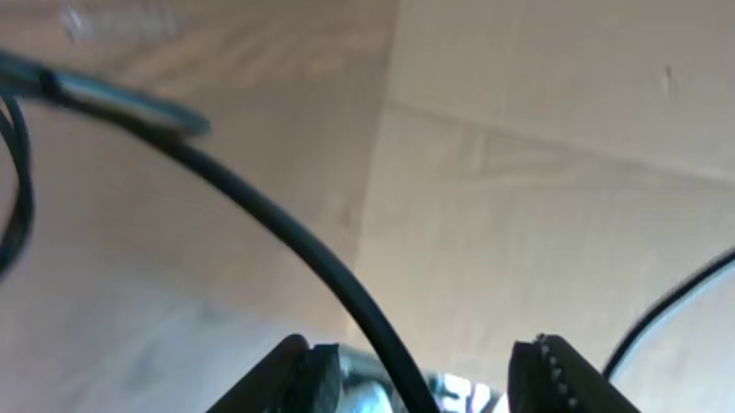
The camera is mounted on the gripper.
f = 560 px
Operator: From this vantage point, how far off is point <374, 279>? I need it in inches. Tell me briefly.
Robot: About 35.2 inches.
Operator: Find the distance between point <500, 319> and point <607, 203>. I need it in inches. Tell me briefly.
Robot: Close to 9.5 inches.
Operator: Point <500, 319> or point <33, 31>: which one is farther away from the camera? Answer in a sentence.
Robot: Point <500, 319> is more distant.
Operator: Camera-to-point <272, 12> range? I need it in inches. Tell me briefly.
Robot: Estimated at 17.6 inches.
Operator: Measure how much further back point <309, 277> is relative to point <198, 224>. I need it in inches. Tell me briefly.
Robot: Approximately 10.7 inches.
Operator: How much distance lies between point <309, 277> and point <374, 279>, point to point? I need it in inches. Tell me briefly.
Robot: Best guess: 8.1 inches.
